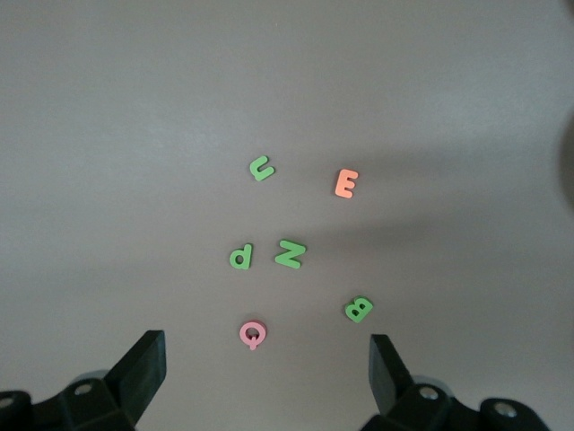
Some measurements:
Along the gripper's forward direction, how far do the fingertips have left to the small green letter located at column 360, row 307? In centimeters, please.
26.7

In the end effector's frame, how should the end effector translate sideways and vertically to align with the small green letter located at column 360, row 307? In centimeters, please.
right by 9.8 and down by 7.2

